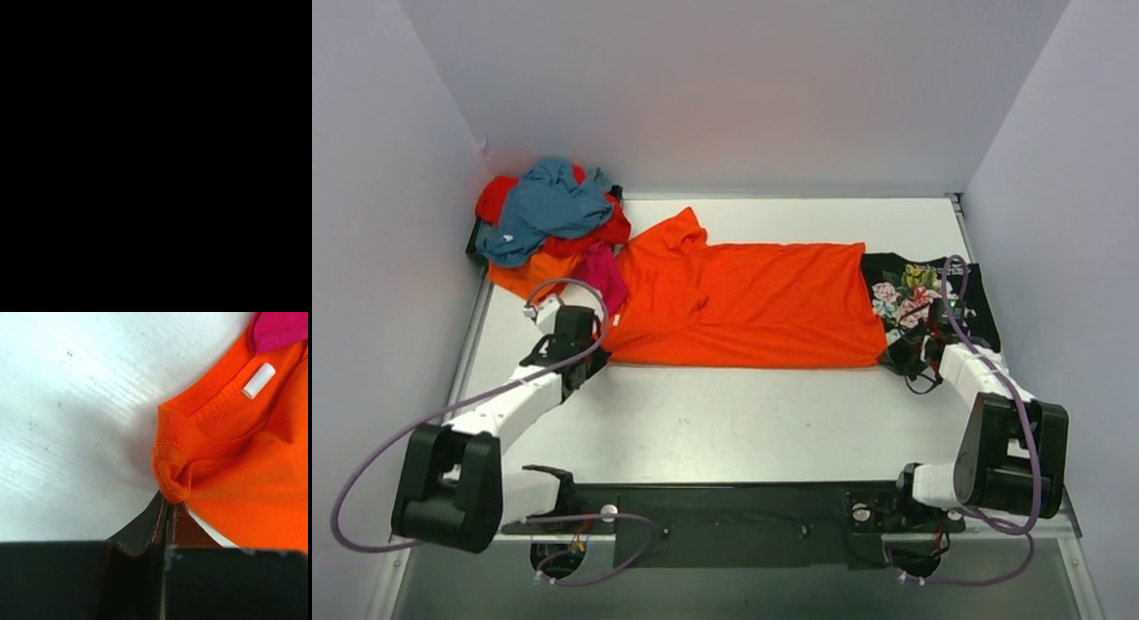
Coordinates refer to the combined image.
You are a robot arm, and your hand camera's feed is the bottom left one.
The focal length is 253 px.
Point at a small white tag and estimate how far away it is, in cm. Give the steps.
Pixel: (257, 380)
Edge pixels: (246, 395), (271, 365)
Size in pixels = √((271 - 246)² + (395 - 365)²) = 39 px
Real size ≈ 2.8 cm
Depth = focal length · real size / size in pixels = 253 · 2.8 / 39 = 18.2 cm
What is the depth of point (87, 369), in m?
0.15
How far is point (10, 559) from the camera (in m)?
0.03
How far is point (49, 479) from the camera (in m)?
0.15
